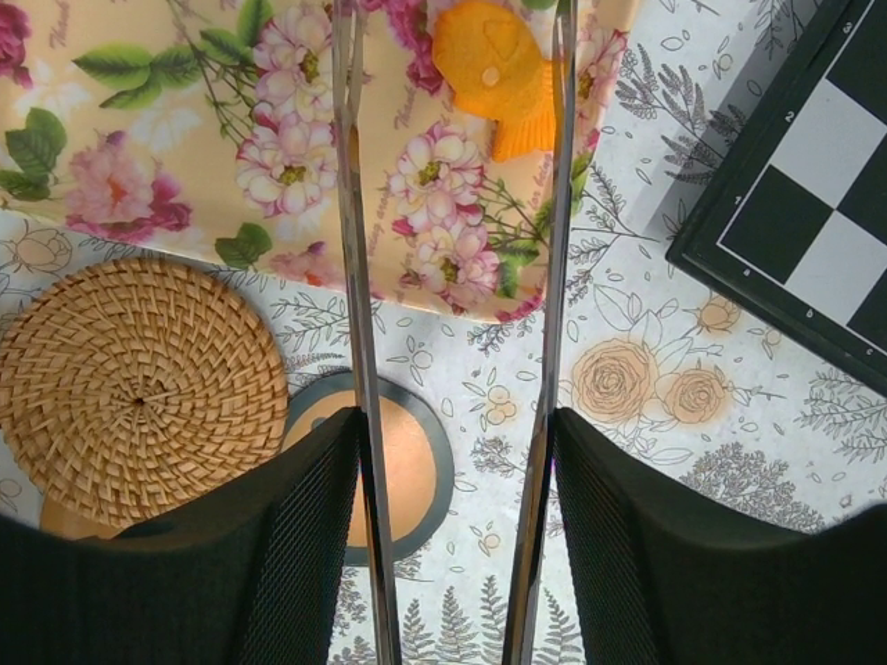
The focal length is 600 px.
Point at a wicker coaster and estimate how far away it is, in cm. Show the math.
Location: (139, 394)
Edge pixels: (11, 447), (261, 322)
Apparent span = sqrt((261 - 11)**2 + (447 - 322)**2) = 280 px
Real span ~ 10.5 cm
Distance from the camera = focal length * real span / apparent span = 600 * 10.5 / 280 = 22.5 cm
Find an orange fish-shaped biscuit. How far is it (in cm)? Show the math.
Location: (487, 56)
Edge pixels: (456, 107), (539, 54)
Apparent span = sqrt((539 - 456)**2 + (107 - 54)**2) = 98 px
Real span ~ 3.5 cm
Distance from the camera = focal length * real span / apparent span = 600 * 3.5 / 98 = 21.4 cm
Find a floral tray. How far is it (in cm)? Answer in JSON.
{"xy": [139, 110], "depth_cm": 20.9}
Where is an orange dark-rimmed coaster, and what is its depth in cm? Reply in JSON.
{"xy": [417, 450], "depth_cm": 25.9}
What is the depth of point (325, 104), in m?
0.215
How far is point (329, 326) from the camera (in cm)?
24.2
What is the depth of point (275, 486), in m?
0.091
